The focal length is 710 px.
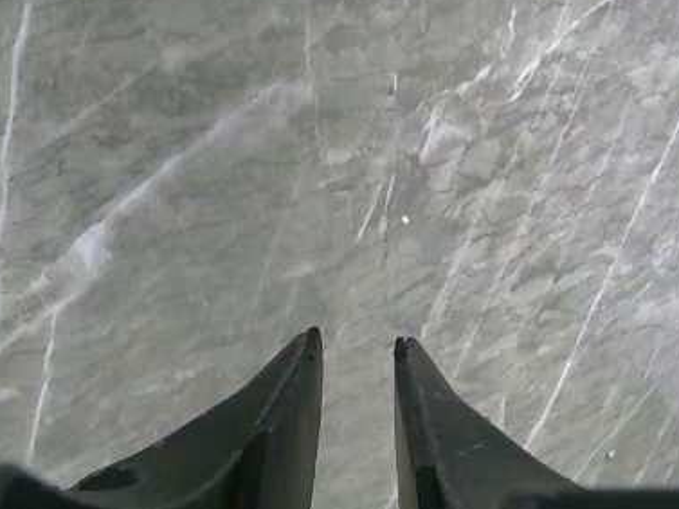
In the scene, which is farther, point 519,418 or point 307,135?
point 519,418

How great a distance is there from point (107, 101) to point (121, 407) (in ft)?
0.358

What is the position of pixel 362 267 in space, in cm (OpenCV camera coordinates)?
(1.0, 0.5, 28.5)

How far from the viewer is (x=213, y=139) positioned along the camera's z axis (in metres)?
0.238

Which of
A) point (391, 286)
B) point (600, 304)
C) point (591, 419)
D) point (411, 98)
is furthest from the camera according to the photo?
point (591, 419)

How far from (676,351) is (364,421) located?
1.276 ft

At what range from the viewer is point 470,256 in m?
0.312

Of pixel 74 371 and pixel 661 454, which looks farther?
pixel 661 454

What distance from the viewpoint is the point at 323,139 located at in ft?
0.841

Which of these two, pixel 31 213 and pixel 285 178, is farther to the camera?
pixel 285 178

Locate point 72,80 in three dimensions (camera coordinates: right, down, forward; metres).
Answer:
(-0.078, -0.051, 0.211)

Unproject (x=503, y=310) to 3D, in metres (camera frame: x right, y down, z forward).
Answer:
(0.079, 0.027, 0.334)

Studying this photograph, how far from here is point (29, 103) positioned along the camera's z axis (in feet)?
0.683

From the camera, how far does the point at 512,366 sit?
1.158ft

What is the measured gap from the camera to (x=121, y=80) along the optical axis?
8.56 inches

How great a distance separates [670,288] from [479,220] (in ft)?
0.531

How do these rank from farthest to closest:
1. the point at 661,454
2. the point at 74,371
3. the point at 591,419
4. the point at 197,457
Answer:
the point at 661,454 > the point at 591,419 > the point at 74,371 > the point at 197,457

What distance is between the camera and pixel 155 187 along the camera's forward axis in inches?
9.23

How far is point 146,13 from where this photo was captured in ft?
0.702

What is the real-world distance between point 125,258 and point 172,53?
6.8 cm

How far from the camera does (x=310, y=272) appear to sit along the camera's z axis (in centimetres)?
27.5

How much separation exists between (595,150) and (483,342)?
0.345 ft

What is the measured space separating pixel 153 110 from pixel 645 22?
0.223 metres
